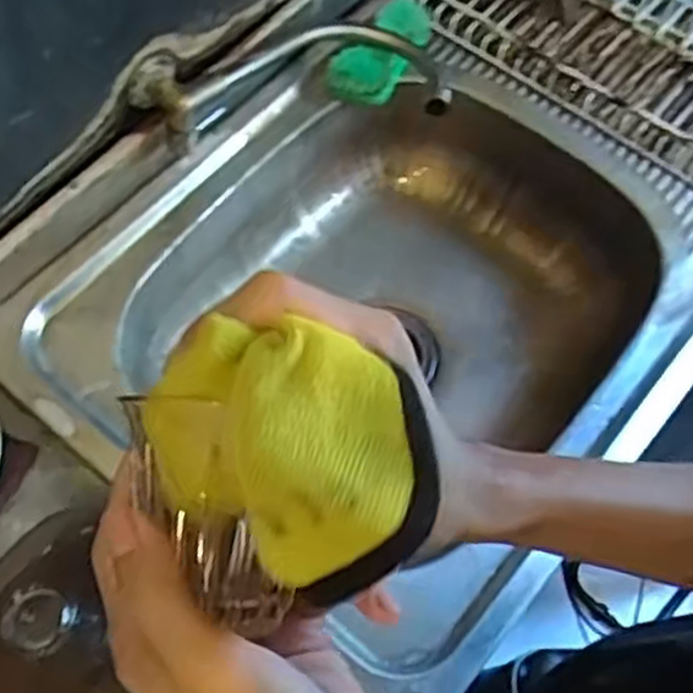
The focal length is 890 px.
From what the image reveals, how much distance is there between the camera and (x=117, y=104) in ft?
2.451

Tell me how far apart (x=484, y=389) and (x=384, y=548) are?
678mm

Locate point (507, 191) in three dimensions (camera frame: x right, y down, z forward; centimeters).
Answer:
(17.2, -16.5, 96.7)

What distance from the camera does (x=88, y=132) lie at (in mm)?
737

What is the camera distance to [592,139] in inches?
35.41

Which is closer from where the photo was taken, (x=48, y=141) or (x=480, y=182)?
(x=48, y=141)

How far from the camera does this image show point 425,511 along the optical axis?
0.248 meters

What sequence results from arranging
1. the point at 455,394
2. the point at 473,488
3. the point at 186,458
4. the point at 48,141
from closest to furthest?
the point at 186,458, the point at 473,488, the point at 48,141, the point at 455,394

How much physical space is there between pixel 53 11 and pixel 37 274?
226 millimetres

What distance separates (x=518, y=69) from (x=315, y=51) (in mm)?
206

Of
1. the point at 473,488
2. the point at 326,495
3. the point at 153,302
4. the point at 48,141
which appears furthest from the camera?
the point at 153,302

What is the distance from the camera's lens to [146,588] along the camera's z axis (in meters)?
0.258

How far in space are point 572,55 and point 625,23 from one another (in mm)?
62

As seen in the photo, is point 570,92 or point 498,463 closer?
point 498,463

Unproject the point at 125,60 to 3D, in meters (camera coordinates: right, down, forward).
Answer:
(-0.180, -0.232, 0.724)

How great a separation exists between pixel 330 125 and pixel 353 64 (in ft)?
0.236

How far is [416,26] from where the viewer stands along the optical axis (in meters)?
0.937

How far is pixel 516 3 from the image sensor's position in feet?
3.098

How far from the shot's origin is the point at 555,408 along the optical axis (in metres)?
0.879

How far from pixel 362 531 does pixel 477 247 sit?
0.761 m

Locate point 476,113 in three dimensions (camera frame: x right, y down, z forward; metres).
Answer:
(0.130, -0.235, 0.912)

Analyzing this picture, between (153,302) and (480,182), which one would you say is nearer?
(153,302)

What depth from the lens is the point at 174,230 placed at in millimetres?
823
